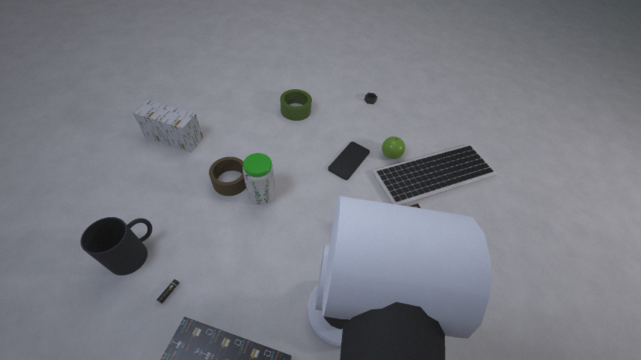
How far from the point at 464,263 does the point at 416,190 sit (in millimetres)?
647

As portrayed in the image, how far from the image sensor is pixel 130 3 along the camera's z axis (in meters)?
1.383

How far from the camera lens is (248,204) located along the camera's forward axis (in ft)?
2.592

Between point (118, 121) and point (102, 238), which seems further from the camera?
point (118, 121)

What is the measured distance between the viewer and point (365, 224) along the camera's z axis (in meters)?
0.230

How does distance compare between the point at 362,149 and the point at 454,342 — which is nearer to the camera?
the point at 454,342

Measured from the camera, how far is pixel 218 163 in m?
0.805

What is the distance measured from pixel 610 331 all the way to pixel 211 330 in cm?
84.2

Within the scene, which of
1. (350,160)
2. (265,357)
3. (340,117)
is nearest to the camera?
(265,357)

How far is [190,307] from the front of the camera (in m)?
0.629

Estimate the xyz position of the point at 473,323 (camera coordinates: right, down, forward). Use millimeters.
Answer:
(110, 104, 220)

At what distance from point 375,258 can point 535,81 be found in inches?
55.78

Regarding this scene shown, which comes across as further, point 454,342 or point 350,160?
point 350,160

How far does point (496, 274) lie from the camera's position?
727 millimetres

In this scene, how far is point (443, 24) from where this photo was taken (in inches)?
59.27

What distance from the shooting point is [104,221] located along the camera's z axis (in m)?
0.619

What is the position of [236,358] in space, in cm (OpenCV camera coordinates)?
(-14.4, 30.6, 52.3)

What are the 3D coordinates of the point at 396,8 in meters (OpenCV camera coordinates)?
(0.394, -0.891, 1.578)

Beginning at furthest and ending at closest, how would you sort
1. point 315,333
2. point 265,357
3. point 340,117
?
point 340,117
point 315,333
point 265,357

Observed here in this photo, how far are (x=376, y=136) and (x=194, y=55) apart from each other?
77.5 cm

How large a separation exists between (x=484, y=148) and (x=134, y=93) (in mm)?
1170

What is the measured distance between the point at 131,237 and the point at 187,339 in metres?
0.237

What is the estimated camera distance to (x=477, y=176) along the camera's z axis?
0.891 metres
